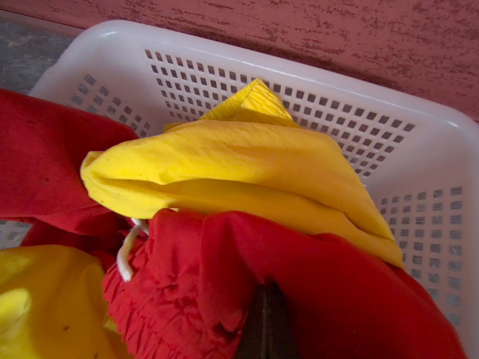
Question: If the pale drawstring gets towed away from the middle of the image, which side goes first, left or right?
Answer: Left

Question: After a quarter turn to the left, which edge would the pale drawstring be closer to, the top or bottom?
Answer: Bottom

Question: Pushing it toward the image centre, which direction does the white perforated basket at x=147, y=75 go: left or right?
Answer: Right

